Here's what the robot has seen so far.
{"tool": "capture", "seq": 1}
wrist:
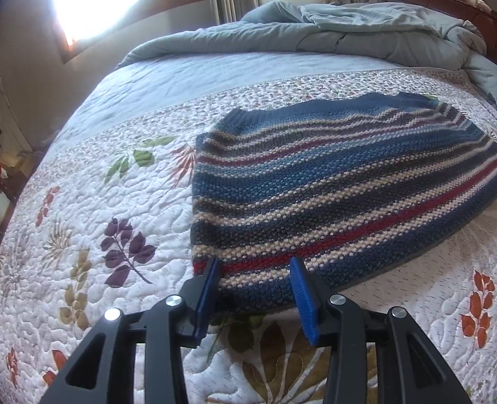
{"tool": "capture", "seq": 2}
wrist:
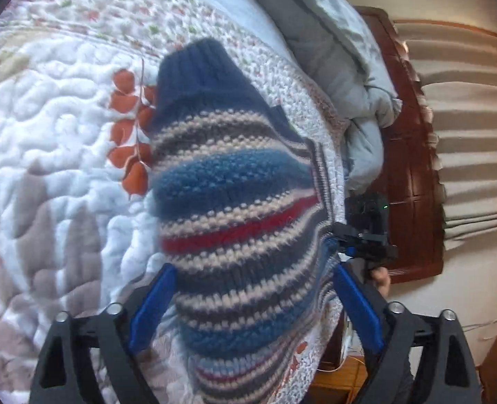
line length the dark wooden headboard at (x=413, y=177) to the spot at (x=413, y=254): 417 mm.
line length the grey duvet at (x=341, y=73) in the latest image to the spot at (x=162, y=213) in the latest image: 595 mm.
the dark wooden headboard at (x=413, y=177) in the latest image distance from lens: 863 mm.
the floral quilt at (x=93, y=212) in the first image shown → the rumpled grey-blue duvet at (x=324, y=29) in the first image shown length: 852 mm.
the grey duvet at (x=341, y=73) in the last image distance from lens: 470 mm.
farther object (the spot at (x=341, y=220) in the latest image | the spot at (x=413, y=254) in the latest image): The spot at (x=413, y=254) in the latest image.
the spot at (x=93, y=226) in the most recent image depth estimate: 96 mm.
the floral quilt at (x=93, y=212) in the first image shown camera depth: 233 mm.
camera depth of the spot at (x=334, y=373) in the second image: 830 mm.
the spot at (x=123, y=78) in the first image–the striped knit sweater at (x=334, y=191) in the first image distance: 1071 mm.
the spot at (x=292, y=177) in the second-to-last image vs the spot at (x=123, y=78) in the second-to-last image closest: The spot at (x=292, y=177) in the second-to-last image.
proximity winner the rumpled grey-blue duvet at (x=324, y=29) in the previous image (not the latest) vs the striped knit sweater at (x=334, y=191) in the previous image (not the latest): The striped knit sweater.
